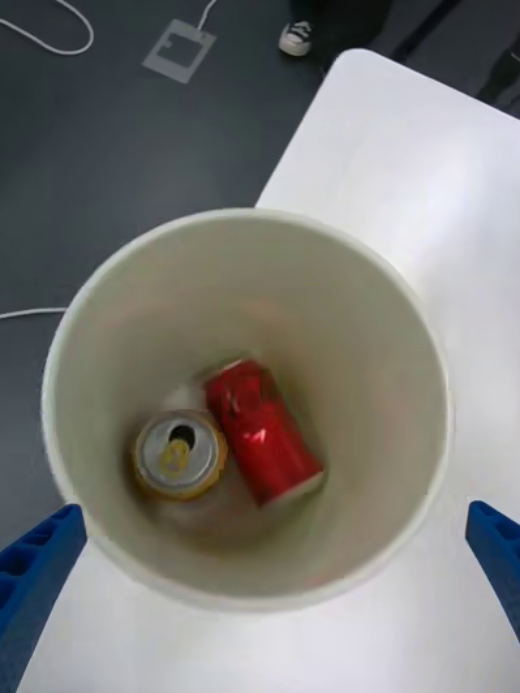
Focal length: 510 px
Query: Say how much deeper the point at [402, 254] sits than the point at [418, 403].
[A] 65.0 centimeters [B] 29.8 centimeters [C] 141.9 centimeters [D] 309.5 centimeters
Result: B
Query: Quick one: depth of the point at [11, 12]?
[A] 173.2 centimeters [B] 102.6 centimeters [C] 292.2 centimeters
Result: A
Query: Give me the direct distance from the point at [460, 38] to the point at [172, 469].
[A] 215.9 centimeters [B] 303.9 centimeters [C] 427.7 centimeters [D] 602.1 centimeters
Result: A
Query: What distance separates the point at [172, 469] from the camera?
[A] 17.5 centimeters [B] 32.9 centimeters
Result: B
